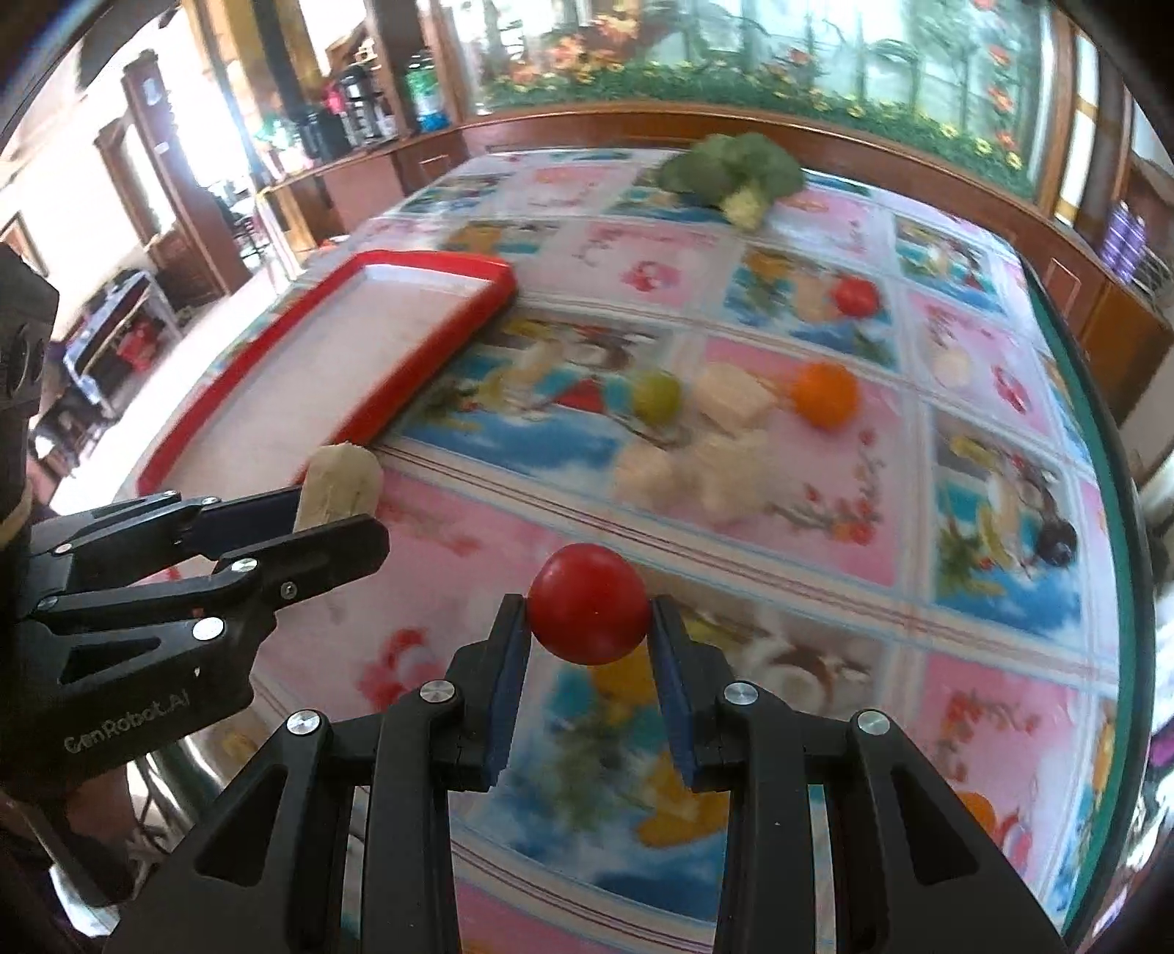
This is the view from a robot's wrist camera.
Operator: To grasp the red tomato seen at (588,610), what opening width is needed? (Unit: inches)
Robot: 1.3
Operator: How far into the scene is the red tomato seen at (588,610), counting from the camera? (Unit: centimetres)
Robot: 10.7
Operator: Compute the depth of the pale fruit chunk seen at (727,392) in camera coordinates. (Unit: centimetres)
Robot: 19.3
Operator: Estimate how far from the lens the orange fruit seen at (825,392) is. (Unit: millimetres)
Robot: 190
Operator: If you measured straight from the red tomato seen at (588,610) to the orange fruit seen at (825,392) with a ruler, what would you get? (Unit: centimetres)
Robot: 16.0
